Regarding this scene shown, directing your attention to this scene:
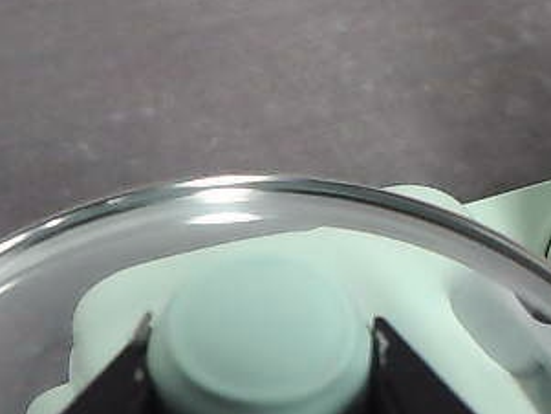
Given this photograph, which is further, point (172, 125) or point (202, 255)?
point (172, 125)

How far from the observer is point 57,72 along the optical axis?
510mm

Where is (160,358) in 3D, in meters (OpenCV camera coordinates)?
(-0.014, 0.018, 0.102)

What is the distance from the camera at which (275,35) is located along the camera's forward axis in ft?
1.80

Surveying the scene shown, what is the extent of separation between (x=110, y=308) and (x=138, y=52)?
35.4 cm

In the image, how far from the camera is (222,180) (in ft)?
0.59

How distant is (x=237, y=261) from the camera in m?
0.11

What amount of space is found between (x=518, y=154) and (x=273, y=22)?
7.29 inches

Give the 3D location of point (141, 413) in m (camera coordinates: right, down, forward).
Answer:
(-0.017, 0.026, 0.106)

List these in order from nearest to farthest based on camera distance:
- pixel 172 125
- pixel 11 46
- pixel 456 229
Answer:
pixel 456 229 → pixel 172 125 → pixel 11 46

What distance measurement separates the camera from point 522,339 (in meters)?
0.18

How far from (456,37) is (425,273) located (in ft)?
1.32

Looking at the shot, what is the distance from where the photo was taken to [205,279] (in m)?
0.11

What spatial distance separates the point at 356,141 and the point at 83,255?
0.32 meters

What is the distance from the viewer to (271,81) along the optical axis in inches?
20.33

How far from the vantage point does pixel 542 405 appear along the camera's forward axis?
18.7 centimetres

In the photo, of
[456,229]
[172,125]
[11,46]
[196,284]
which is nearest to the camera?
[196,284]

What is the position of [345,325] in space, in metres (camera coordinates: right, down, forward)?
(0.009, 0.015, 0.104)

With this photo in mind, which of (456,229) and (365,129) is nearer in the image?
(456,229)

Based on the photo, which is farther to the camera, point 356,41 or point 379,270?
point 356,41

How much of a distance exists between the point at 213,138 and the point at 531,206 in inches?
7.29

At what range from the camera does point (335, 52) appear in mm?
539

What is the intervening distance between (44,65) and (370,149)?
8.27 inches
